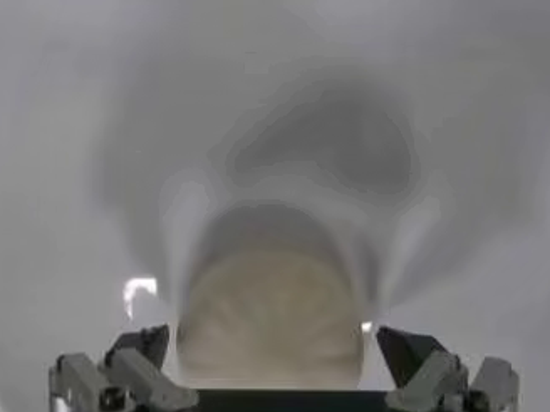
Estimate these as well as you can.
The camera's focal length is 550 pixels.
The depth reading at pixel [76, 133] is 22.7 cm.
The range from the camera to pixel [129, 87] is 22.9 cm.
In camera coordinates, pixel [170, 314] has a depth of 23.6 cm.
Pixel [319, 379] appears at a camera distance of 23.0 cm.
